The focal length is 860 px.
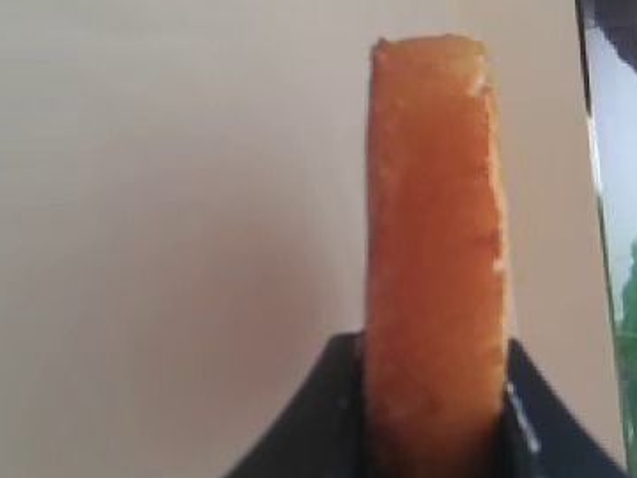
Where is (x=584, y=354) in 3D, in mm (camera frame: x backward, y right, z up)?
(-220, 68, -30)

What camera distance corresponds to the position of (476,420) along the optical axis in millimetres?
89

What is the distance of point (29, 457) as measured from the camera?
0.155 metres

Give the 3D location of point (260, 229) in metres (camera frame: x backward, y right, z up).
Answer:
(-0.175, -0.011, 0.002)

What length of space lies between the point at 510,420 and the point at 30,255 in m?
0.092

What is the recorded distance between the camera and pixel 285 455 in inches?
3.46

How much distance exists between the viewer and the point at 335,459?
8.6 cm

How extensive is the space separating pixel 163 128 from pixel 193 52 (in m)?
0.016

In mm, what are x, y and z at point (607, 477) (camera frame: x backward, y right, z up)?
(-81, 27, -22)

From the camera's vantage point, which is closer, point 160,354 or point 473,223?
point 473,223

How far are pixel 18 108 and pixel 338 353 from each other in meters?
0.073

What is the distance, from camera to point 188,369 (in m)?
0.169

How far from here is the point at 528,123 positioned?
0.686 ft

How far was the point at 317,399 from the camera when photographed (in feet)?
0.325

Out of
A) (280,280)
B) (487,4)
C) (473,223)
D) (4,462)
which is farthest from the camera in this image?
(487,4)

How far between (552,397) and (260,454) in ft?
0.108

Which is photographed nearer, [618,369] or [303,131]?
[303,131]

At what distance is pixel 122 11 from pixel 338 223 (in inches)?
2.40

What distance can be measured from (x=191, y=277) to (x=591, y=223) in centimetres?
10.1

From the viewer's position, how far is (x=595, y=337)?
0.218 metres

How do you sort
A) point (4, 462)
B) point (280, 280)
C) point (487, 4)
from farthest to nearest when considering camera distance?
point (487, 4) > point (280, 280) > point (4, 462)

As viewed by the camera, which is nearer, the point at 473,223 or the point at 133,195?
the point at 473,223

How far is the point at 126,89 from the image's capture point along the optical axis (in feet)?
0.518
